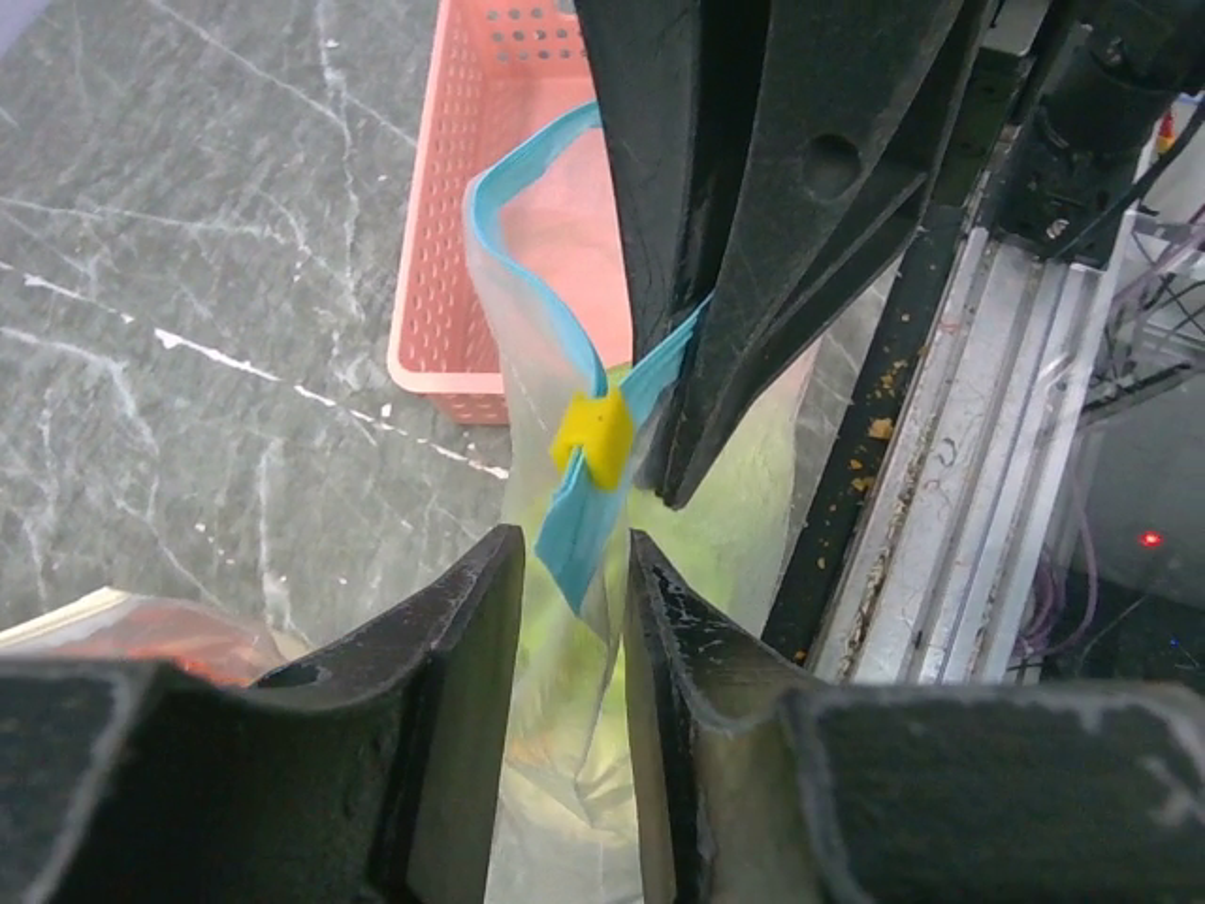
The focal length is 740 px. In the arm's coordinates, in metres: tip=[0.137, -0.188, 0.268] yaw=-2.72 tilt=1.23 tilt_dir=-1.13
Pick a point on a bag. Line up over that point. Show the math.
Bag: pixel (541, 230)
Spot straight below the gripper: (606, 549)
Error right in the picture ≈ -0.062 m
Error up in the picture ≈ 0.272 m
Picture right, in the arm's axes = (cos(yaw), sin(yaw)) = (cos(-2.72), sin(-2.72)) = (-0.912, -0.409)
Picture up, in the arm's axes = (-sin(yaw), cos(yaw)) = (0.409, -0.912)
Move = error right · picture right + error up · picture up = -0.062 · (-0.912, -0.409) + 0.272 · (0.409, -0.912) = (0.168, -0.223) m
New position = tip + move = (0.137, -0.188) + (0.168, -0.223) = (0.305, -0.411) m
Distance to move = √(0.168² + (-0.223)²) = 0.279 m
Lined up before the move (within 0.02 m)? 0.279 ≥ 0.02, so no
